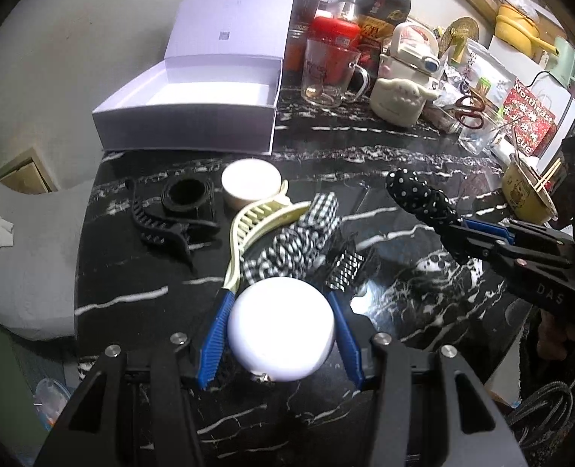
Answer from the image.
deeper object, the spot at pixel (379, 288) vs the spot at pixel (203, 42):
the spot at pixel (203, 42)
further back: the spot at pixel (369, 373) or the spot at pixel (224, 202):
the spot at pixel (224, 202)
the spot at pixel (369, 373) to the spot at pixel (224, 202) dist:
17.5 cm
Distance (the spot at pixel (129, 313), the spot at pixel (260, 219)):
12.3 cm
